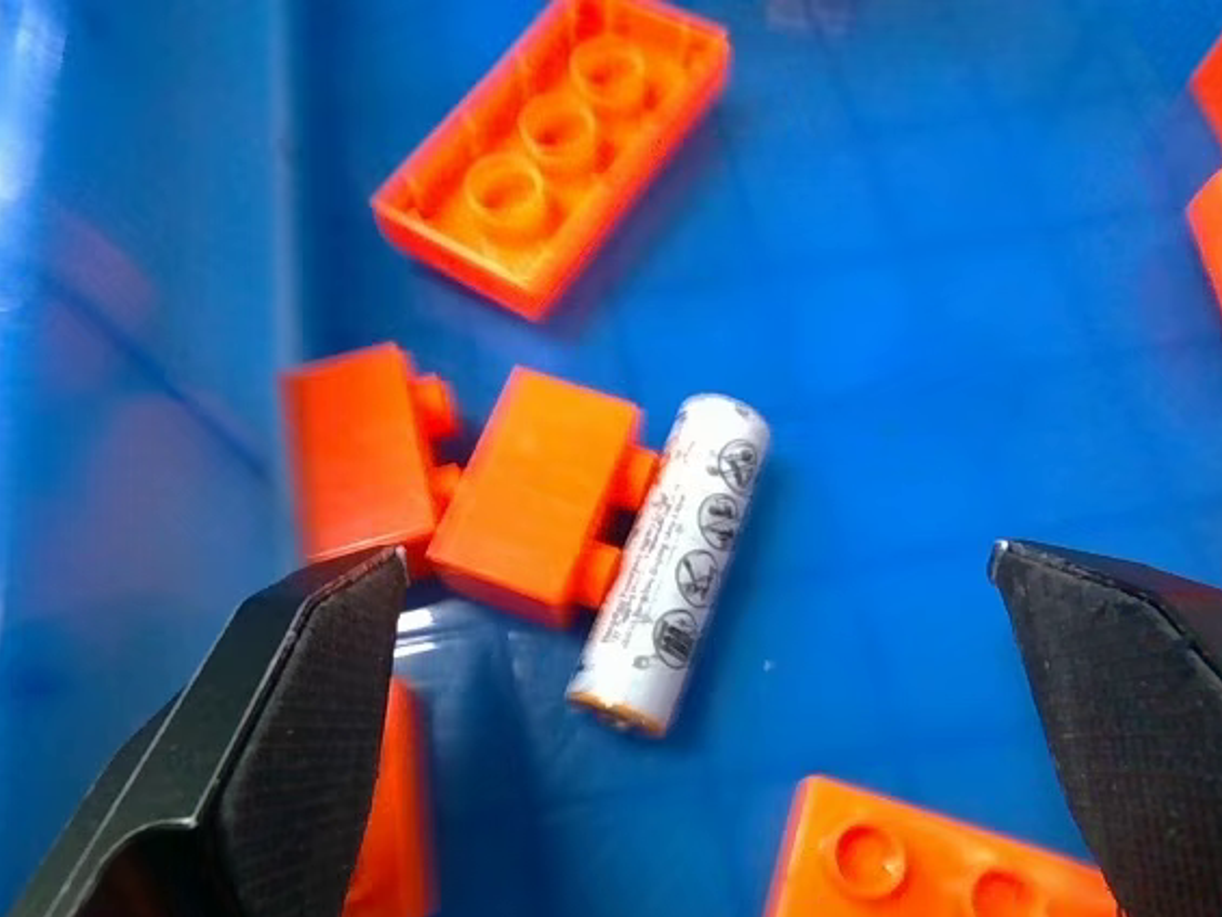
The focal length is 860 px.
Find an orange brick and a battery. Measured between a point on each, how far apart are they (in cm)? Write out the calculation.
Orange brick: at (559, 459), depth ≈ 11.8 cm
Battery: at (654, 617), depth ≈ 11.0 cm
Offset across the image ≈ 2.4 cm
Depth offset = 11.8 − 11.0 = 0.8 cm
Total distance = √(offset across the image² + depth offset²) = √(2.4² + 0.8²) = 2.5 cm
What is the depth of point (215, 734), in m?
0.06
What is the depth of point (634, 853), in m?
0.11
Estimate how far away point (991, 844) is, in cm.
9.6
